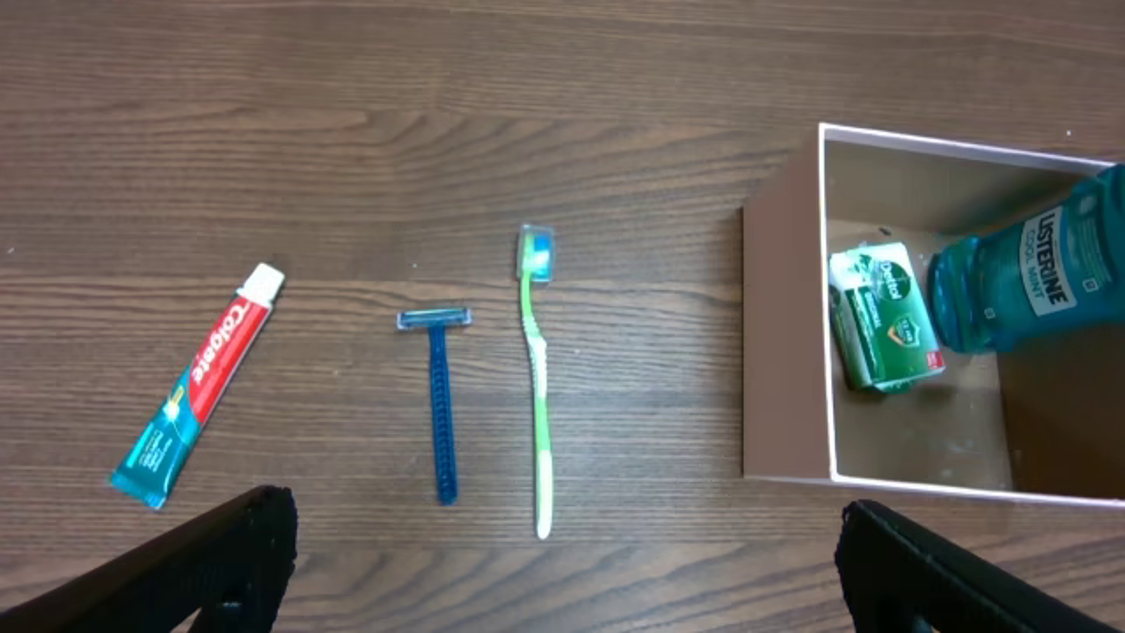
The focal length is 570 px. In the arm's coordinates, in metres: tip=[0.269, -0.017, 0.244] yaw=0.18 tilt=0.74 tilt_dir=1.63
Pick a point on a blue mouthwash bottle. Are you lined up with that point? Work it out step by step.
Blue mouthwash bottle: at (1025, 282)
Where the gripper would land if lowered vertically: (513, 490)
Offset right in the picture ≈ 0.288 m
Offset up in the picture ≈ 0.116 m
Picture right, in the arm's axes = (cos(yaw), sin(yaw)) = (cos(0.18), sin(0.18)) = (0.984, 0.179)
Picture up, in the arm's axes = (-sin(yaw), cos(yaw)) = (-0.179, 0.984)
Move = offset right * picture right + offset up * picture up = 0.288 * (0.984, 0.179) + 0.116 * (-0.179, 0.984) = (0.263, 0.166) m
Goal = tip + move = (0.269, -0.017) + (0.263, 0.166) = (0.532, 0.149) m
Length of the move = sqrt(0.263^2 + 0.166^2) = 0.311 m
Lined up (within 0.02 m)? 0.311 >= 0.02, so no
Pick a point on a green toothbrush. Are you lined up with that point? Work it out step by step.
Green toothbrush: at (537, 236)
Where the gripper would land if lowered vertically: (513, 490)
Offset right in the picture ≈ 0.010 m
Offset up in the picture ≈ 0.156 m
Picture right, in the arm's axes = (cos(yaw), sin(yaw)) = (cos(0.18), sin(0.18)) = (0.984, 0.179)
Picture up, in the arm's axes = (-sin(yaw), cos(yaw)) = (-0.179, 0.984)
Move = offset right * picture right + offset up * picture up = 0.010 * (0.984, 0.179) + 0.156 * (-0.179, 0.984) = (-0.018, 0.155) m
Goal = tip + move = (0.269, -0.017) + (-0.018, 0.155) = (0.251, 0.138) m
Length of the move = sqrt((-0.018)^2 + 0.155^2) = 0.156 m
Lined up (within 0.02 m)? 0.156 >= 0.02, so no
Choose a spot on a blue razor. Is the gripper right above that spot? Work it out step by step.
Blue razor: at (435, 319)
Where the gripper would land if lowered vertically: (513, 490)
Offset right in the picture ≈ -0.050 m
Offset up in the picture ≈ 0.098 m
Picture right, in the arm's axes = (cos(yaw), sin(yaw)) = (cos(0.18), sin(0.18)) = (0.984, 0.179)
Picture up, in the arm's axes = (-sin(yaw), cos(yaw)) = (-0.179, 0.984)
Move = offset right * picture right + offset up * picture up = -0.050 * (0.984, 0.179) + 0.098 * (-0.179, 0.984) = (-0.067, 0.087) m
Goal = tip + move = (0.269, -0.017) + (-0.067, 0.087) = (0.202, 0.070) m
Length of the move = sqrt((-0.067)^2 + 0.087^2) = 0.110 m
Lined up (within 0.02 m)? 0.110 >= 0.02, so no
